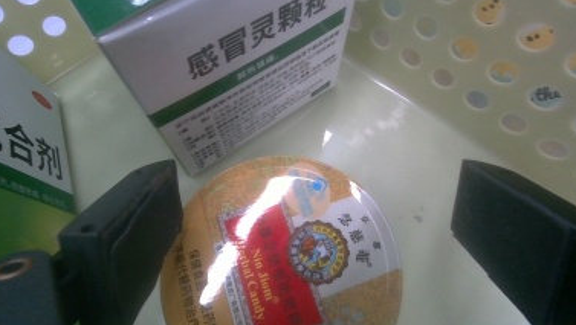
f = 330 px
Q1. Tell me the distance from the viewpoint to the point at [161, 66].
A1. 7.7 cm

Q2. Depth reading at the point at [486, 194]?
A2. 8.0 cm

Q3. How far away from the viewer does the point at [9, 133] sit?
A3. 10.3 cm

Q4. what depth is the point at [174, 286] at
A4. 9.2 cm

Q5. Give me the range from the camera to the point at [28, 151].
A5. 10.8 cm

